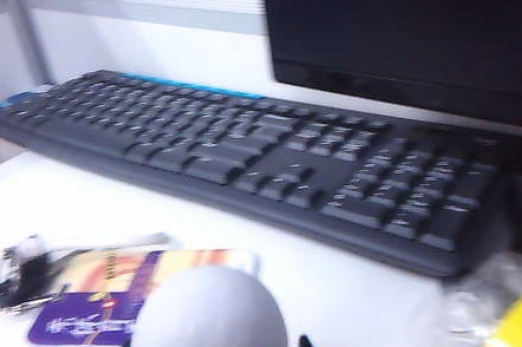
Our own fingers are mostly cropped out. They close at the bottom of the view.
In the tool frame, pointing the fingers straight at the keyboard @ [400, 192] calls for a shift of 0.080 m right and 0.112 m down.
